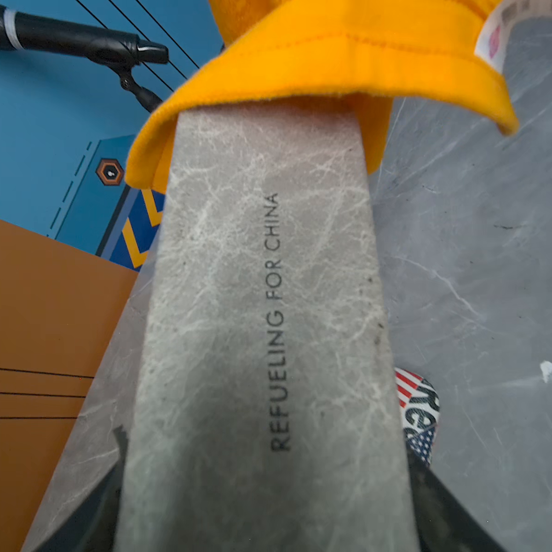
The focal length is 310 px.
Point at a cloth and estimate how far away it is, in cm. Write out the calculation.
Pixel: (362, 52)
Opposite edges: (169, 98), (489, 66)
Span in pixels = √((489 - 169)² + (98 - 66)²) = 322 px
Physical span ≈ 10.7 cm
Depth = focal length × physical span / span in pixels = 310 × 10.7 / 322 = 10.3 cm
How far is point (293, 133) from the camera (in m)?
0.107
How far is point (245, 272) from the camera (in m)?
0.093
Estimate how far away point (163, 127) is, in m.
0.122
